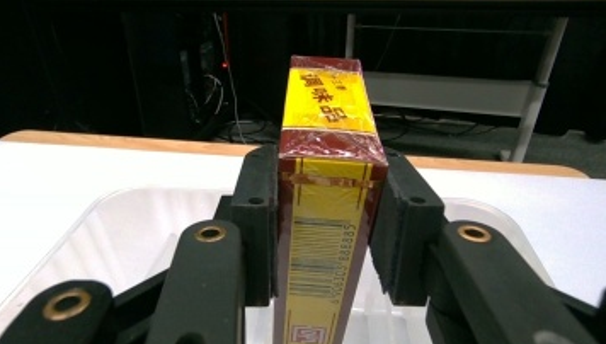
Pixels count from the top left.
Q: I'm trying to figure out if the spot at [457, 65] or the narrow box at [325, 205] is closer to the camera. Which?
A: Pretty sure it's the narrow box at [325, 205].
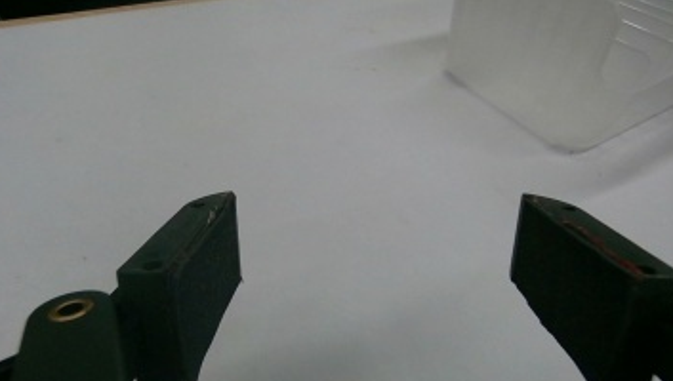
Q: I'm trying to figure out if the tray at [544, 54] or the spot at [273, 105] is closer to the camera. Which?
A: Pretty sure it's the tray at [544, 54].
